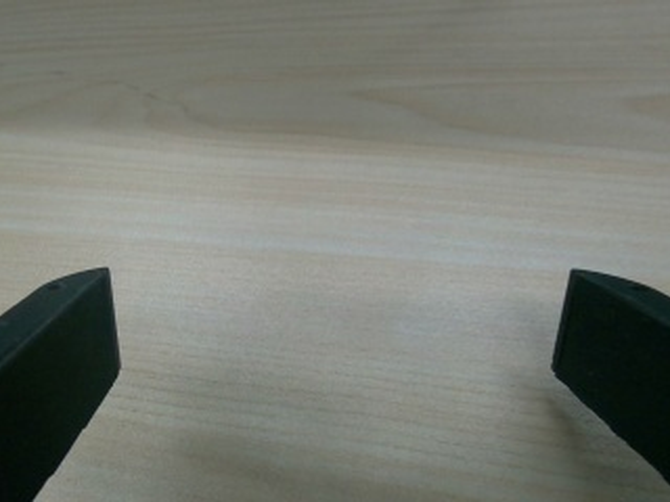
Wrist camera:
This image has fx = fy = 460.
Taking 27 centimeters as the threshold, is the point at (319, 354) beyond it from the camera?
no
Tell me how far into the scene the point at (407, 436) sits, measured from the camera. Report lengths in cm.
The point at (407, 436) sits about 11.7 centimeters away.
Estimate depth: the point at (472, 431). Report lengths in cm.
It's 11.7 centimeters away.
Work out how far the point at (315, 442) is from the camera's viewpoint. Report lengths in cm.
Somewhere near 11.6 centimeters.
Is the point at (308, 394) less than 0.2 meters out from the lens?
yes
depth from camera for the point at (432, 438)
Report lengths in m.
Maybe 0.116 meters.
